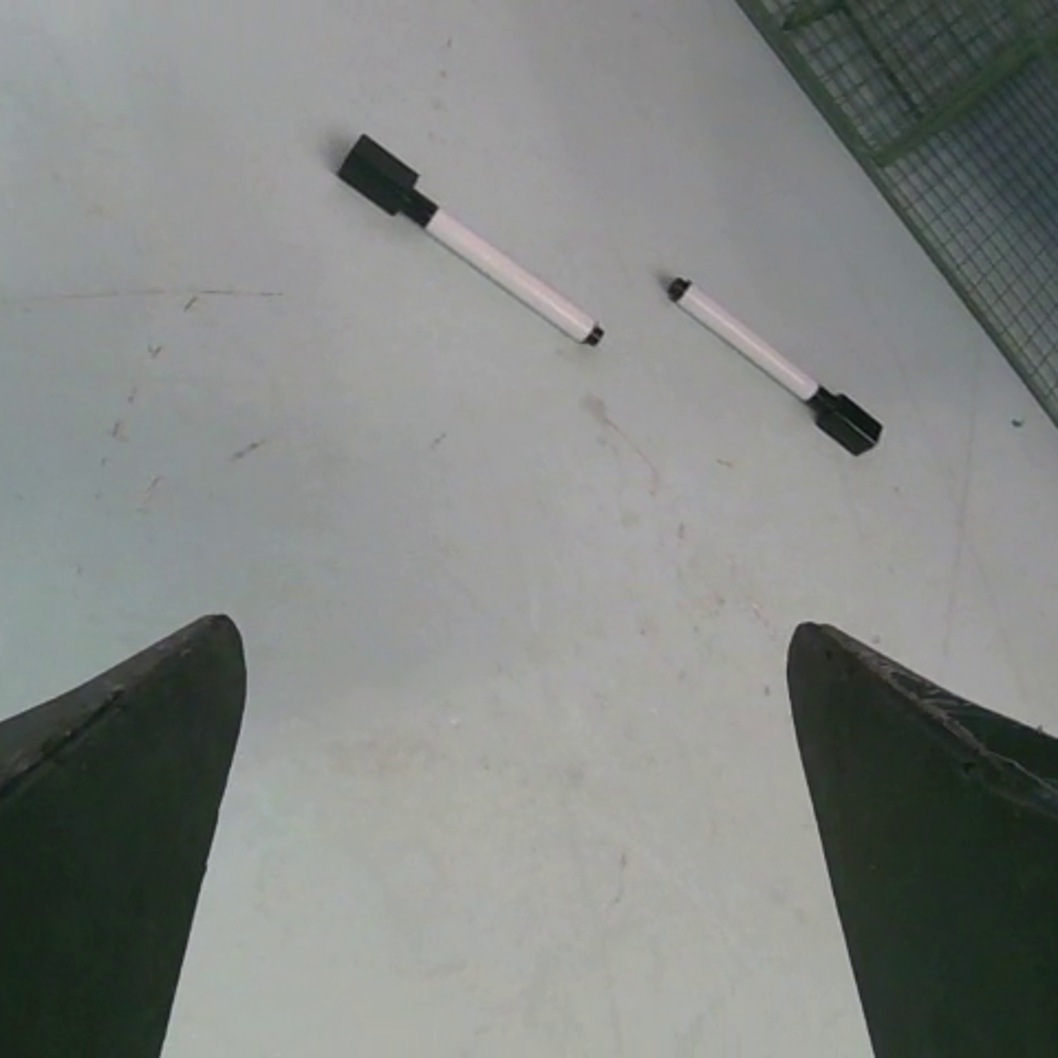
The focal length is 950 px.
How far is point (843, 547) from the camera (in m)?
0.367
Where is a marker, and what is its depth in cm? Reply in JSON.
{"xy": [375, 175], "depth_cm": 30.8}
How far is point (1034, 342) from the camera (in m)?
0.471
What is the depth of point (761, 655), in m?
0.333
